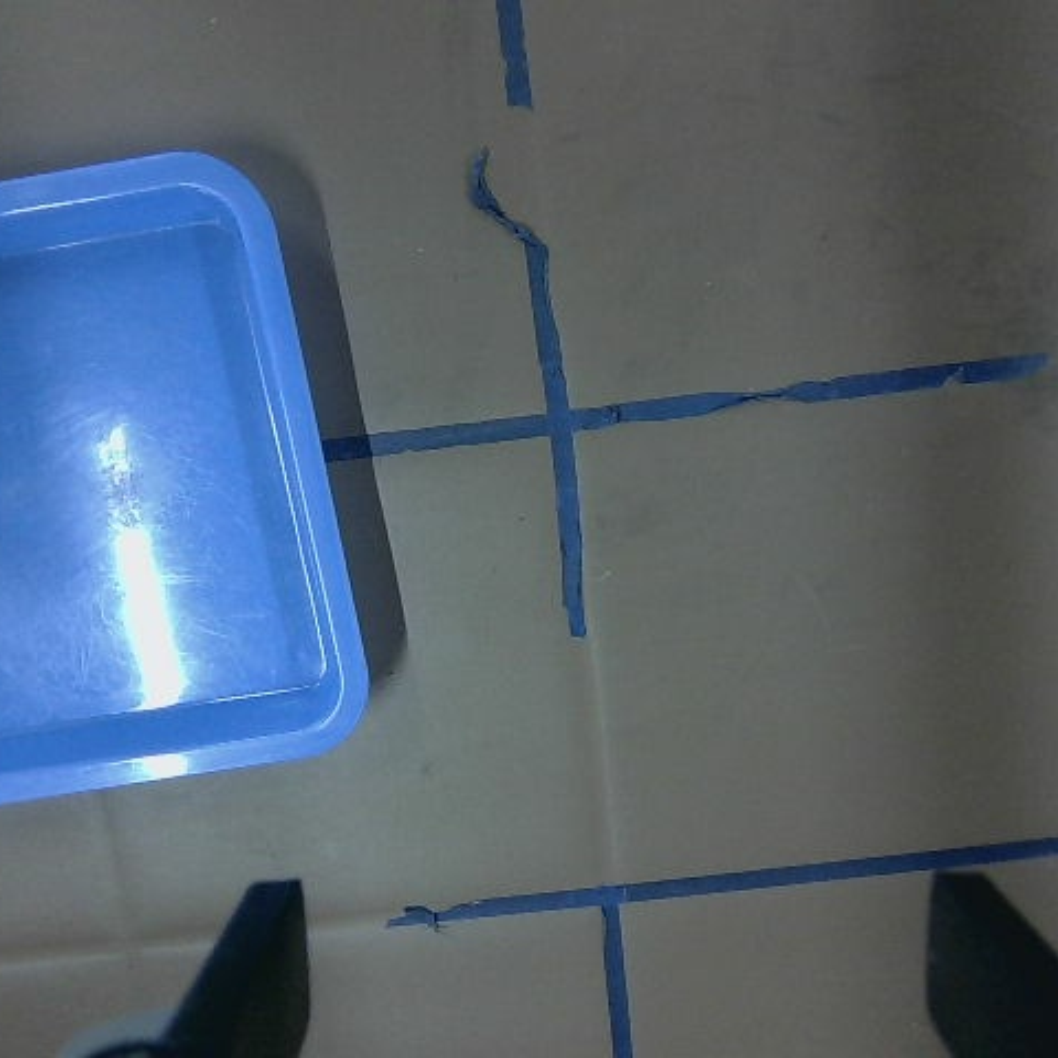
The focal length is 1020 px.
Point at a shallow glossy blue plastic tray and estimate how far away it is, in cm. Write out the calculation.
Pixel: (87, 585)
Edge pixels: (9, 181), (102, 786)
Apparent size = √((102 - 9)² + (786 - 181)²) = 612 px
Physical size ≈ 26.5 cm
Distance = focal length × physical size / apparent size = 1020 × 26.5 / 612 = 44.2 cm
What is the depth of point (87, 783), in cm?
46.6
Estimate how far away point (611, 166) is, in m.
0.436
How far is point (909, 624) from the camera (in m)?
0.481
